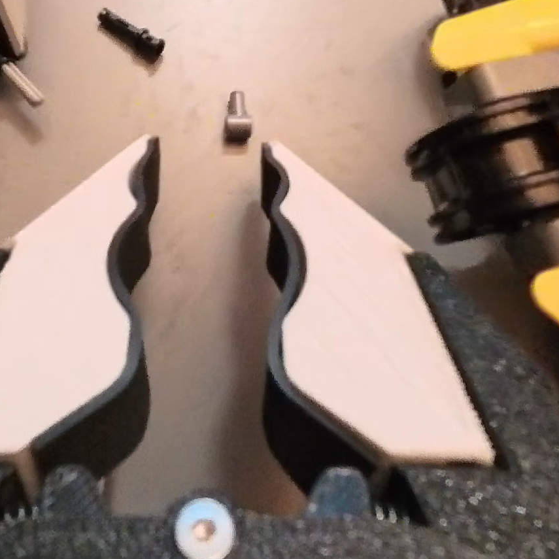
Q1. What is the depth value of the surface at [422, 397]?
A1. 0.075 metres.

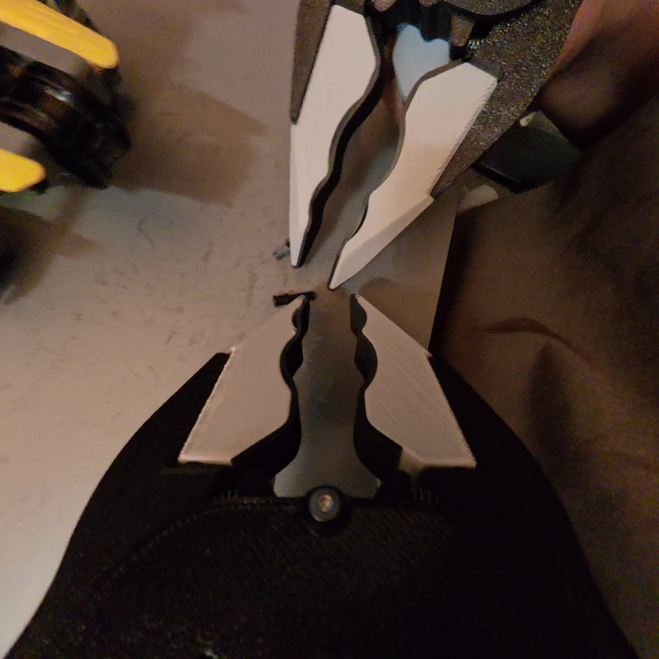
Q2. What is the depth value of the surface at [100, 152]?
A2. 0.095 metres.

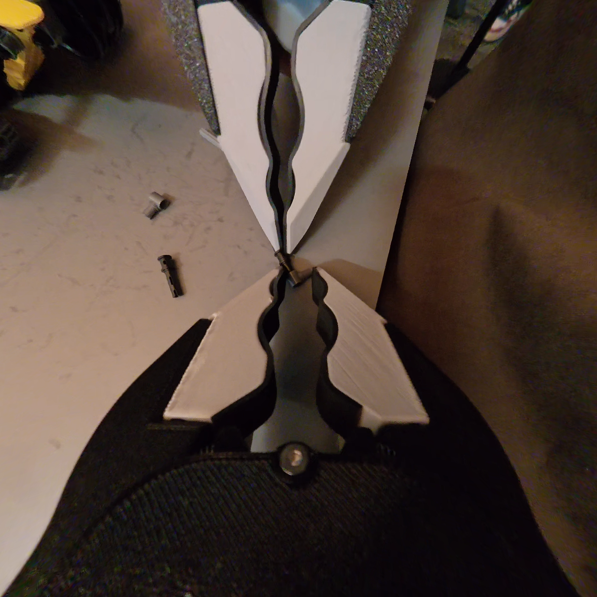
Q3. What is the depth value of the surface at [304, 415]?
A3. 0.139 metres.

